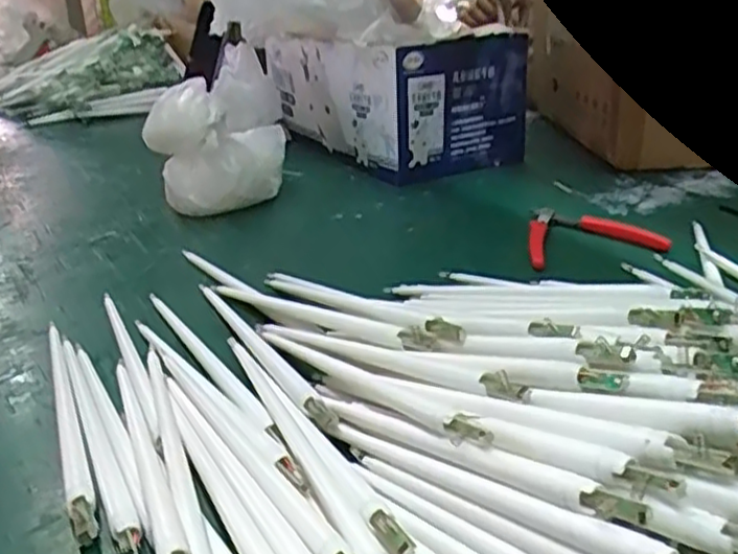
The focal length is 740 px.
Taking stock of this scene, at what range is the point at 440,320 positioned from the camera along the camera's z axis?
14.23 inches

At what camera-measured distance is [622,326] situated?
0.33m

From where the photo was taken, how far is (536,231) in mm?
571

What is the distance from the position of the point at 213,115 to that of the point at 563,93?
1.495 feet

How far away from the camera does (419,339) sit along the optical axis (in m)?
0.37

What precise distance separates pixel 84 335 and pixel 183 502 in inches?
8.14

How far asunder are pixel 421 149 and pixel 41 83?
2.287 feet

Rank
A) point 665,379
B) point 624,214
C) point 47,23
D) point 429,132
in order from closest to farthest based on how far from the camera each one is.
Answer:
point 665,379 → point 624,214 → point 429,132 → point 47,23

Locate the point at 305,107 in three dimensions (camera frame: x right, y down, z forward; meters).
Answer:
(-0.072, -0.193, 0.839)

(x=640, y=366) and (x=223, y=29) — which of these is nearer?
(x=640, y=366)

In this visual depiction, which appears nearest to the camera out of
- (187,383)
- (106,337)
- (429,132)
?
(187,383)

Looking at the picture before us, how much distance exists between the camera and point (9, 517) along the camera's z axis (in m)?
0.31

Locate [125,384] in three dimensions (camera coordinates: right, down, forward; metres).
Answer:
(-0.130, 0.057, 0.394)

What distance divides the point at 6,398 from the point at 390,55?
45.0cm

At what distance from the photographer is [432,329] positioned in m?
0.36

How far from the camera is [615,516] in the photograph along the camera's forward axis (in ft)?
0.78

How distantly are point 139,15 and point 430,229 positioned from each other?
938 mm

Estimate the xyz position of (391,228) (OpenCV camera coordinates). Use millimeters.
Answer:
(19, -41, 631)

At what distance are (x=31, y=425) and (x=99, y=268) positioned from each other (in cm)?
20.1

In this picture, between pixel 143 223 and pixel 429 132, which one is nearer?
pixel 143 223

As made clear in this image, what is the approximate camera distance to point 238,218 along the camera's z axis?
66.3cm

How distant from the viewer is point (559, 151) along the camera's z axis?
0.83 metres

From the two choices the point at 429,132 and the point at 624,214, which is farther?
the point at 429,132
